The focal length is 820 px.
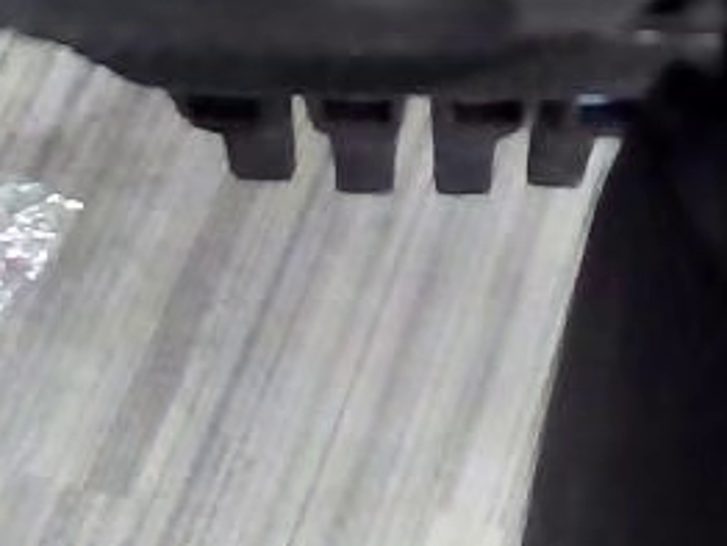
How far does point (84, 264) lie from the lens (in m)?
0.624

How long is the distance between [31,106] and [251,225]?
180 millimetres

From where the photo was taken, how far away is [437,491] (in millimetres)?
755

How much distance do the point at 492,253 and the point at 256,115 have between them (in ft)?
2.193

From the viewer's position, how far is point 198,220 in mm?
657

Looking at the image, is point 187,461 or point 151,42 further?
point 187,461

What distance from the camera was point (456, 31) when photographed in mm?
59

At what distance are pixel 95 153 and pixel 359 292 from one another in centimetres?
23.8

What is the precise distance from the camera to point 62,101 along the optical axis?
0.606 m

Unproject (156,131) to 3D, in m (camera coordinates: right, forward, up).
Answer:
(-0.155, 0.634, 0.108)

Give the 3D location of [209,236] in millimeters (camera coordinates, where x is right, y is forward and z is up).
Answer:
(-119, 661, 29)

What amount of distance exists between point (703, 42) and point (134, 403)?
2.067ft

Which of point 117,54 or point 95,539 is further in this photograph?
point 95,539

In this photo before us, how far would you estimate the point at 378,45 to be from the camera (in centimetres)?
6.3

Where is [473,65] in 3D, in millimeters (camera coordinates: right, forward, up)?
(9, 68, 18)

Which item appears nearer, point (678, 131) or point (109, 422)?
point (678, 131)

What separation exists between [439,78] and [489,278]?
2.300 ft

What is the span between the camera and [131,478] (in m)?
0.650

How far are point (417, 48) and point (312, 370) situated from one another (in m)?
0.648

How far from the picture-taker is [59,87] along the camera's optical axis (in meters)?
0.604

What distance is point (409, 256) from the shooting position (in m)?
0.731
